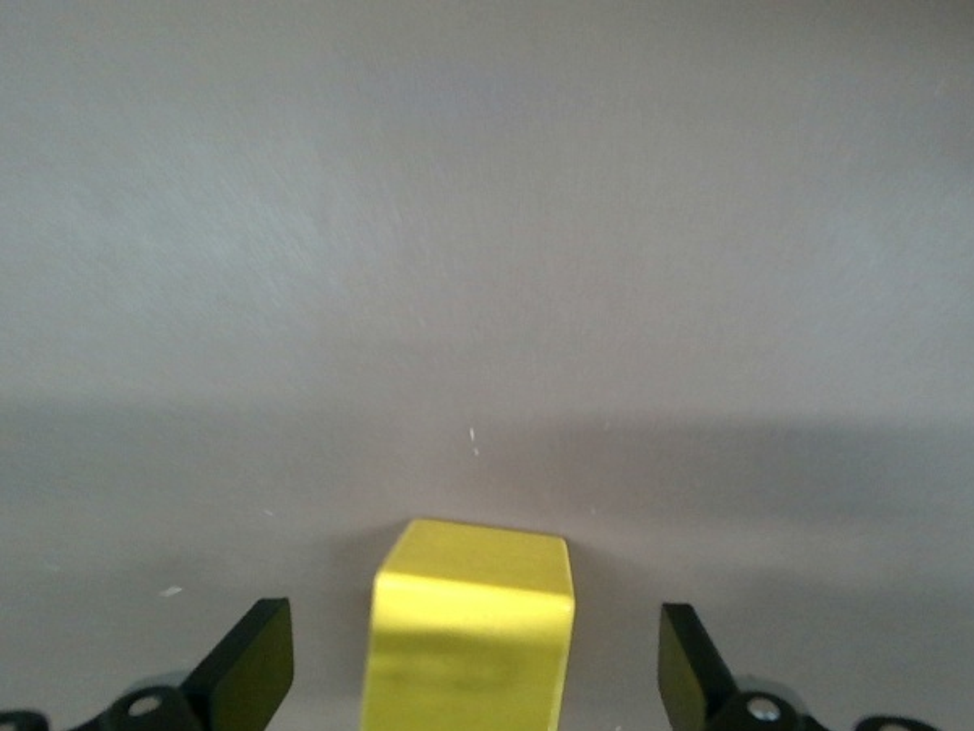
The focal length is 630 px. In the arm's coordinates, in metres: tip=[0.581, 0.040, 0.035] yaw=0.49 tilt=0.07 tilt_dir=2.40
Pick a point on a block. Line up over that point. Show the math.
Block: pixel (472, 665)
Spot straight below the gripper: (481, 619)
Error right in the image ≈ -0.002 m
Error up in the image ≈ -0.007 m
Image right, in the arm's axes = (cos(yaw), sin(yaw)) = (cos(0.49), sin(0.49)) = (0.882, 0.471)
Image up, in the arm's axes = (-sin(yaw), cos(yaw)) = (-0.471, 0.882)
Move = error right × image right + error up × image up = -0.002 × (0.882, 0.471) + (-0.007) × (-0.471, 0.882) = (0.002, -0.007) m
New position = tip + move = (0.581, 0.040) + (0.002, -0.007) = (0.583, 0.033) m
Length of the move = √(0.002² + (-0.007)²) = 0.007 m
Already lined up (within 0.02 m)? 0.007 < 0.02, so yes
